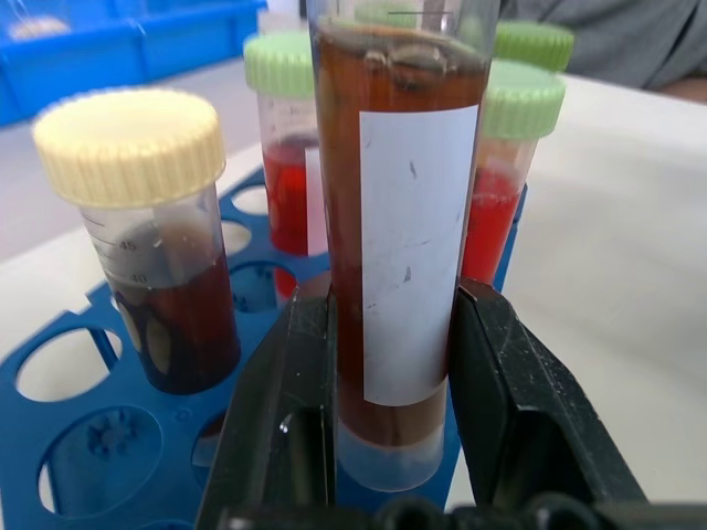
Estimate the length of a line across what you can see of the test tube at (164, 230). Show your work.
Actual size ~ 7.8 cm
Edges: (112, 92), (221, 380)
Size in the image = sqrt((221 - 112)**2 + (380 - 92)**2) = 308 px
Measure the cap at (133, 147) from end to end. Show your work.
Actual size ~ 3.4 cm
Edges: (43, 162), (220, 133)
Size in the image = sqrt((220 - 43)**2 + (162 - 133)**2) = 179 px
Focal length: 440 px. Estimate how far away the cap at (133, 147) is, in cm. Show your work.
Distance from the camera = focal length * actual size / size in the image = 440 * 3.4 / 179 = 8.4 cm
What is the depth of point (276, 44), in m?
0.138
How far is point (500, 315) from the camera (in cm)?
7.6
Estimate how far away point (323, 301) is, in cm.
7.9
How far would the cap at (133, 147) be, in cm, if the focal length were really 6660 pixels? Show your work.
Distance from the camera = focal length * actual size / size in the image = 6660 * 3.4 / 179 = 126.5 cm
